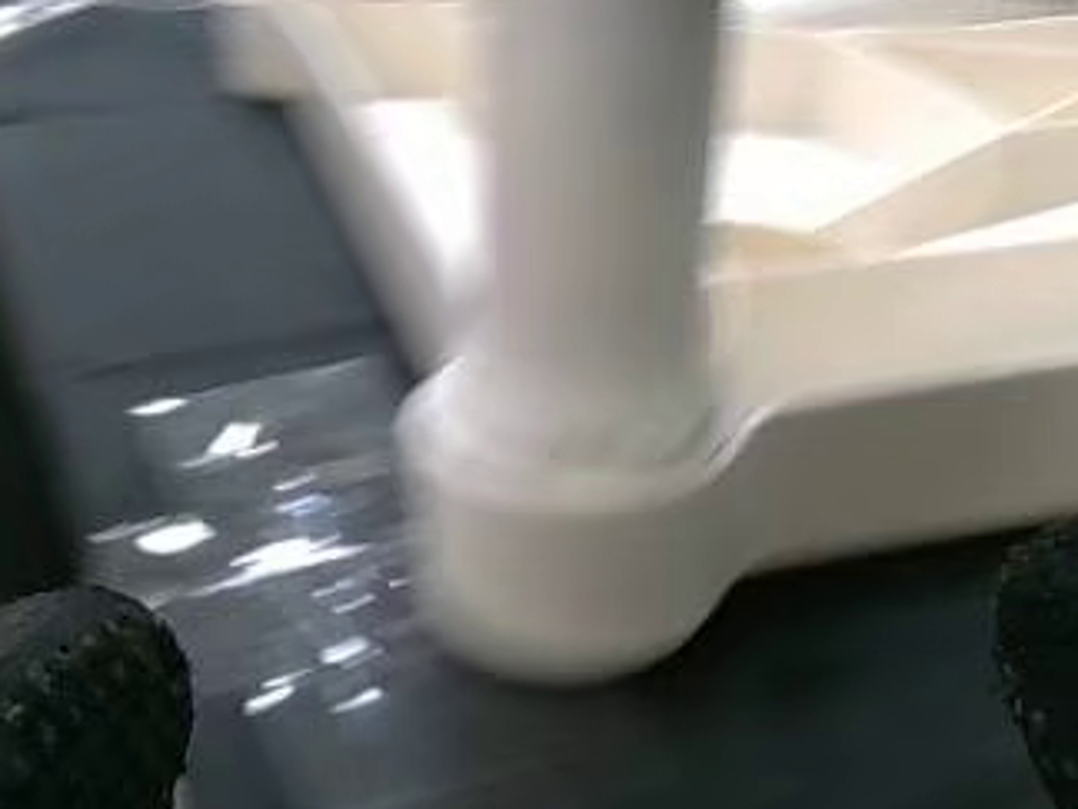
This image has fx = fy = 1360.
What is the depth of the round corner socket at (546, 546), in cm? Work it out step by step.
Actual span ≈ 5.6 cm
Edges: (409, 511), (722, 593)
Span in pixels = √((722 − 409)² + (593 − 511)²) = 324 px
Distance from the camera = focal length × actual span ÷ span in pixels = 1360 × 5.6 ÷ 324 = 23.5 cm
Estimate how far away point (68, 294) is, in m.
0.35
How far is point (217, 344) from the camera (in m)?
0.33
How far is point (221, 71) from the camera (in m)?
0.51
